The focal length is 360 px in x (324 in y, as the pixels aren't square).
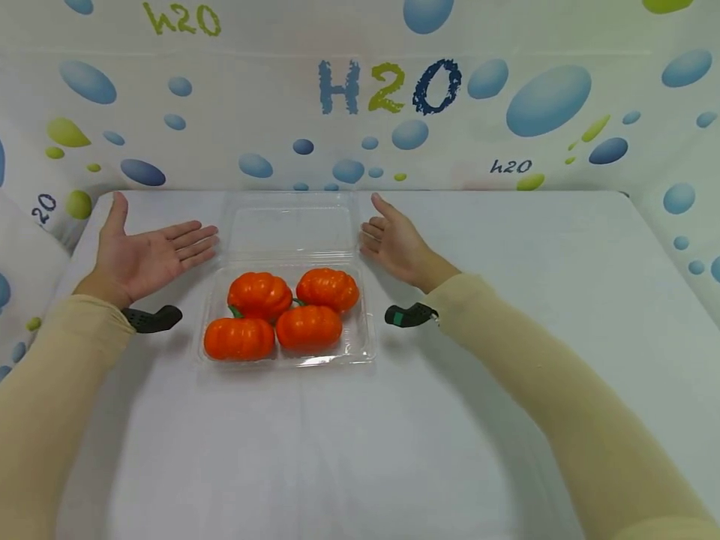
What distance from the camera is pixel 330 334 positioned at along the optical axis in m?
0.441

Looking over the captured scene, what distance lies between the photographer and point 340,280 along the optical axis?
47.1cm

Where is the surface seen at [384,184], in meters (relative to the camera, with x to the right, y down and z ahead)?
(0.047, -0.179, 0.675)

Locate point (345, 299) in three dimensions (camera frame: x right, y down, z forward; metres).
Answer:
(-0.019, 0.043, 0.473)

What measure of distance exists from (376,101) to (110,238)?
1.298 ft

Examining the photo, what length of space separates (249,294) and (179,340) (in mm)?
126

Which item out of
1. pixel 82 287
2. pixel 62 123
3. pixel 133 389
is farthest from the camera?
pixel 62 123

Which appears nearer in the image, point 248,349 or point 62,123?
point 248,349

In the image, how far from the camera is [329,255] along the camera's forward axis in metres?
0.602

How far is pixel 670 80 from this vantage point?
1.855ft

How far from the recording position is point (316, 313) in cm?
44.2

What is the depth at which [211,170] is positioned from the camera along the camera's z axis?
0.619 meters

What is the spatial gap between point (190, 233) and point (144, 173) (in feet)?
0.635

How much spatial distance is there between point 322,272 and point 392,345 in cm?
15.4

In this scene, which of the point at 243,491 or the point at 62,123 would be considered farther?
the point at 62,123

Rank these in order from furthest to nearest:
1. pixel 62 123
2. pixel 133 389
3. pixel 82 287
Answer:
pixel 62 123
pixel 133 389
pixel 82 287

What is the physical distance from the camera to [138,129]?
0.531 meters

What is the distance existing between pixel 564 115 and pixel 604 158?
204mm

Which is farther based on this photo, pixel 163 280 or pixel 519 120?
pixel 519 120

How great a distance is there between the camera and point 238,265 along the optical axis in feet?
1.874

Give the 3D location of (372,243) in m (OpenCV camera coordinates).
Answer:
(0.020, -0.046, 0.549)

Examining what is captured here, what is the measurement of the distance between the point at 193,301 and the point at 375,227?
293 mm

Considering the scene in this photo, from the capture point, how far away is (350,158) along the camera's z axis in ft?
2.008
